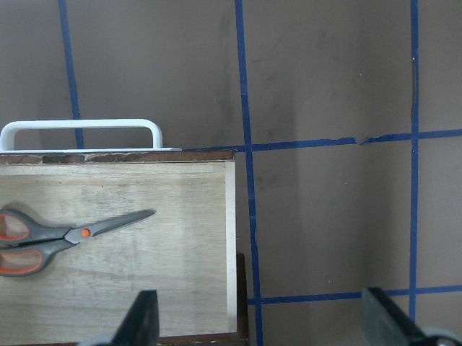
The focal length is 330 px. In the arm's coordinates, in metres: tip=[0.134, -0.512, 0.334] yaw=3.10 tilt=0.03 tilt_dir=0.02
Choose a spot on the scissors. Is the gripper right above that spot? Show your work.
Scissors: at (34, 243)
Spot straight below the gripper: (248, 190)
Offset right in the picture ≈ -0.245 m
Offset up in the picture ≈ -0.037 m
Picture right, in the arm's axes = (cos(yaw), sin(yaw)) = (cos(3.10), sin(3.10)) = (-0.999, 0.042)
Picture up, in the arm's axes = (-sin(yaw), cos(yaw)) = (-0.042, -0.999)
Move = offset right × picture right + offset up × picture up = -0.245 × (-0.999, 0.042) + (-0.037) × (-0.042, -0.999) = (0.246, 0.027) m
Goal = tip + move = (0.134, -0.512) + (0.246, 0.027) = (0.380, -0.485) m
Distance to move = √(0.246² + 0.027²) = 0.247 m
Lined up (within 0.02 m)? 0.247 ≥ 0.02, so no
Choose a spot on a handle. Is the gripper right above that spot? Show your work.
Handle: at (22, 261)
Spot straight below the gripper: (248, 190)
Offset right in the picture ≈ -0.264 m
Offset up in the picture ≈ -0.060 m
Picture right, in the arm's axes = (cos(yaw), sin(yaw)) = (cos(3.10), sin(3.10)) = (-0.999, 0.042)
Picture up, in the arm's axes = (-sin(yaw), cos(yaw)) = (-0.042, -0.999)
Move = offset right × picture right + offset up × picture up = -0.264 × (-0.999, 0.042) + (-0.060) × (-0.042, -0.999) = (0.266, 0.049) m
Goal = tip + move = (0.134, -0.512) + (0.266, 0.049) = (0.400, -0.463) m
Distance to move = √(0.266² + 0.049²) = 0.270 m
Lined up (within 0.02 m)? 0.270 ≥ 0.02, so no
